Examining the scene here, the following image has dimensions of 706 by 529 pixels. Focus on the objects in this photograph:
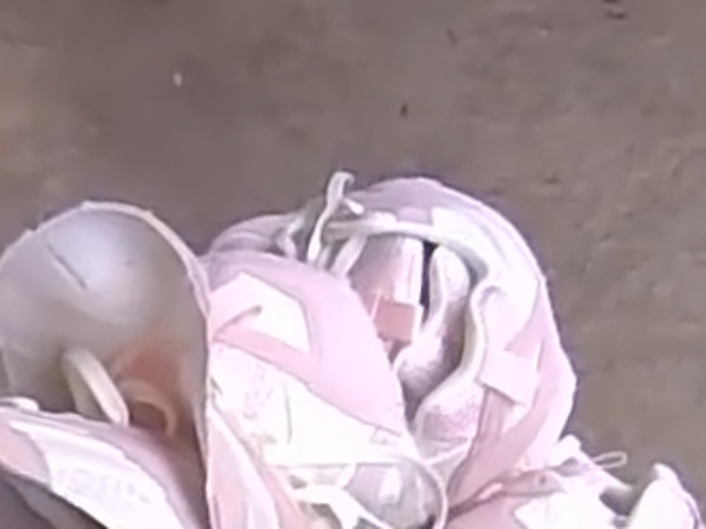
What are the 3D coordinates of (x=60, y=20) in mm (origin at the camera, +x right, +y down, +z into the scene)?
(-218, -183, 1024)

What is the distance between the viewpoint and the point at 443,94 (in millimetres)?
1028

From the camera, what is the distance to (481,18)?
41.27 inches

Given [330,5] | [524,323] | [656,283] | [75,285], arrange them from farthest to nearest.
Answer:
[330,5]
[656,283]
[524,323]
[75,285]

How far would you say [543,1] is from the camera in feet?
3.471

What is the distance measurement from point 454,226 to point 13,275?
0.660 ft

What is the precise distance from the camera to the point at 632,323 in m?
0.918

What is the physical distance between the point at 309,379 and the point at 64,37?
0.551m

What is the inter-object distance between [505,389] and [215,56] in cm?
52.3

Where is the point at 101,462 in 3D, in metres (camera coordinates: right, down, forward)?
(-0.085, 0.067, 0.457)

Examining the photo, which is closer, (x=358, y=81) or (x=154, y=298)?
(x=154, y=298)

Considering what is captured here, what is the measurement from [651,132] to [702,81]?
0.197ft

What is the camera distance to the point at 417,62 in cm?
102.1

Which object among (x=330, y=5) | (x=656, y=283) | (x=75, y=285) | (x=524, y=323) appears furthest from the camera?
(x=330, y=5)

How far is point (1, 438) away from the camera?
0.437m

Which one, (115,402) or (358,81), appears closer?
(115,402)

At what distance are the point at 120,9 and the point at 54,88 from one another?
103 millimetres

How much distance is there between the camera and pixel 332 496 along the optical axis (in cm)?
53.4

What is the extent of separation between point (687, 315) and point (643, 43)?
0.780 ft

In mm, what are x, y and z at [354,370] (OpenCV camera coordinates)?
(0, 44, 568)

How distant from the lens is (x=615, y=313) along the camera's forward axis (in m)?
0.923

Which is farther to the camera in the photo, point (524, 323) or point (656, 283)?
point (656, 283)

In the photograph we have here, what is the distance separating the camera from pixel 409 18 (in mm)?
1064
